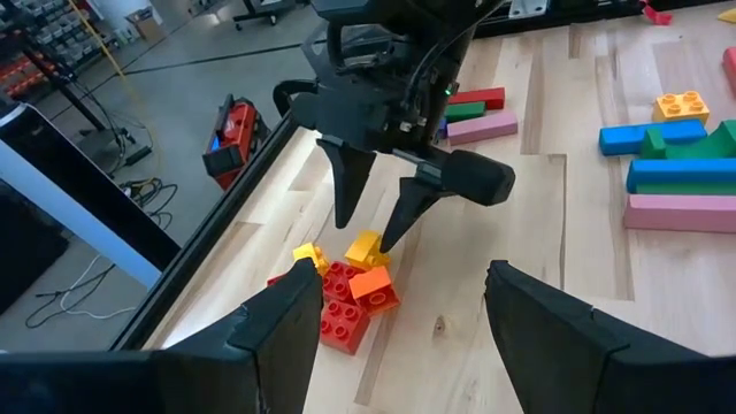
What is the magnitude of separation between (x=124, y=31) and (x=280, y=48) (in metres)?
2.933

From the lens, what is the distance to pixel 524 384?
0.272ft

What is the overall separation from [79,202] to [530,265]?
1127 millimetres

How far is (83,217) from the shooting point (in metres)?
1.008

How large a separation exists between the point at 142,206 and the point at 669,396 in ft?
8.521

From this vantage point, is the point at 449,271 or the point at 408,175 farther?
the point at 408,175

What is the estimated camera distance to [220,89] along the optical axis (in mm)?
3130

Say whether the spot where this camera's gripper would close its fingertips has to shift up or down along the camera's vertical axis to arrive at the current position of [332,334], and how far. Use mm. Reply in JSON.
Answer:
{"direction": "down", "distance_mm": 76}

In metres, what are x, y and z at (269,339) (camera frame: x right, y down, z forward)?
(-0.017, 0.022, 0.064)

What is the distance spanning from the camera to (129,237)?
110.0 centimetres

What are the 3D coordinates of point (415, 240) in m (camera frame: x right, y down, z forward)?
(0.041, 0.028, 0.347)

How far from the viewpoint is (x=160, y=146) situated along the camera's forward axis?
272.8cm

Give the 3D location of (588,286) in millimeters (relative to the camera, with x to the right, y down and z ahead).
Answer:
(158, 56, 269)

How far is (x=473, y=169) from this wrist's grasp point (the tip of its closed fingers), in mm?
150

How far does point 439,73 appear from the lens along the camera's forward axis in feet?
0.856

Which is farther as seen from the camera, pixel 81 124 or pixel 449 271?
pixel 81 124

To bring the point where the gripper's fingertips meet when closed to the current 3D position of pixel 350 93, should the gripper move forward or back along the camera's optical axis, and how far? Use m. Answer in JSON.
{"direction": "forward", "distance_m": 0.119}

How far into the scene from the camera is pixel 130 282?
1.769m

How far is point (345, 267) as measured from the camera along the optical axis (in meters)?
0.325

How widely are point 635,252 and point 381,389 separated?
0.214 metres

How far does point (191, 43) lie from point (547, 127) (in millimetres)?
4923

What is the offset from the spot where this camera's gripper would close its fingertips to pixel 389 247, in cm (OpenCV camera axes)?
(0.5, 1.1, 19.7)

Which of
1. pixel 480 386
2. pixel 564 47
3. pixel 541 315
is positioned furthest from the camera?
pixel 564 47

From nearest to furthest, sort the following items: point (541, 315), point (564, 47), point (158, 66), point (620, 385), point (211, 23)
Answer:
point (620, 385) → point (541, 315) → point (564, 47) → point (158, 66) → point (211, 23)

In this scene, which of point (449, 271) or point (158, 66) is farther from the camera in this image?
point (158, 66)

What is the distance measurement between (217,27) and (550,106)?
4963 mm

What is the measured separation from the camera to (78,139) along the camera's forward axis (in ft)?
9.804
